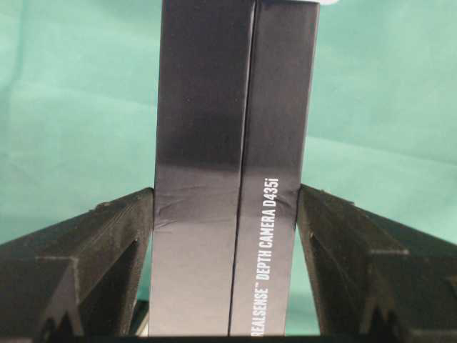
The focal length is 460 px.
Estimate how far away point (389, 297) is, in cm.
8.4
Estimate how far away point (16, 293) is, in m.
0.08
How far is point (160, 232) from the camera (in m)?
0.15
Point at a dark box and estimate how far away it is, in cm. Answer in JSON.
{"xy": [286, 24], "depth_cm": 13.6}
